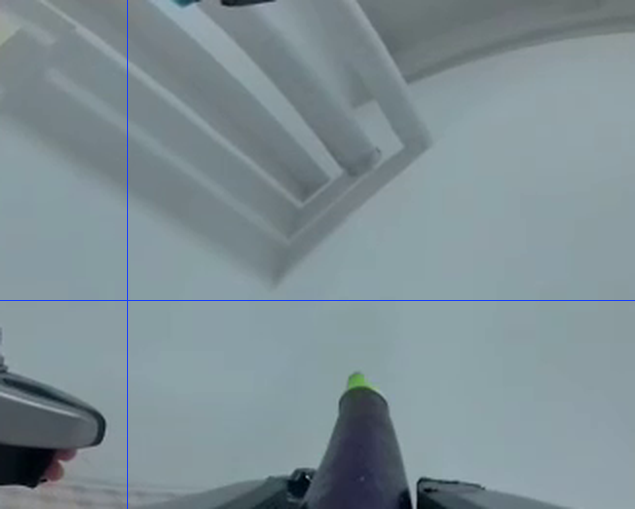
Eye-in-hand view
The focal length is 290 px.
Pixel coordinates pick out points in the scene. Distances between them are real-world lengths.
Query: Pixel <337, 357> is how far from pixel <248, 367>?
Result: 354 mm
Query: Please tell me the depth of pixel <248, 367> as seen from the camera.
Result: 884 mm
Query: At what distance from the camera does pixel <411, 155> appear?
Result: 939 mm
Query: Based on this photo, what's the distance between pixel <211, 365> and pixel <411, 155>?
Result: 899 mm
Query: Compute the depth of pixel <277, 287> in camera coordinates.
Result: 1023 mm
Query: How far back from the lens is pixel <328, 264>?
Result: 906 mm
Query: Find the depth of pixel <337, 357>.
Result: 687 mm
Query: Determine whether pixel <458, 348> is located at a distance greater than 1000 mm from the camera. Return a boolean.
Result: false
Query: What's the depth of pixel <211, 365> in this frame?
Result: 803 mm
